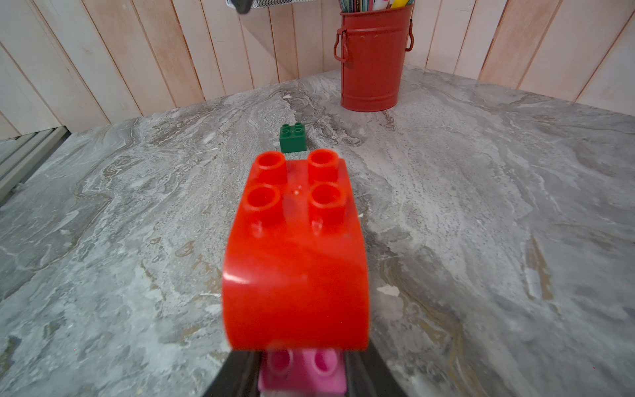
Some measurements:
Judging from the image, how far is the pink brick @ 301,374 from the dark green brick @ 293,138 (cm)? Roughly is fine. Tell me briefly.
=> The pink brick @ 301,374 and the dark green brick @ 293,138 sit about 23 cm from each other.
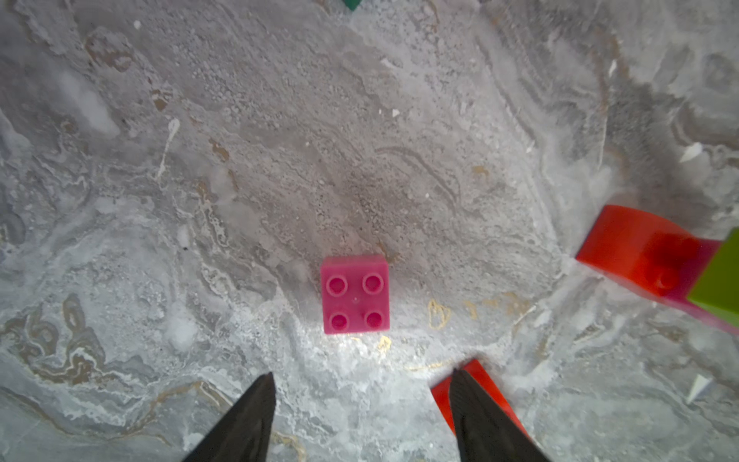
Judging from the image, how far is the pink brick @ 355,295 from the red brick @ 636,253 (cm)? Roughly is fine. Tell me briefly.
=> The pink brick @ 355,295 and the red brick @ 636,253 sit about 14 cm from each other.
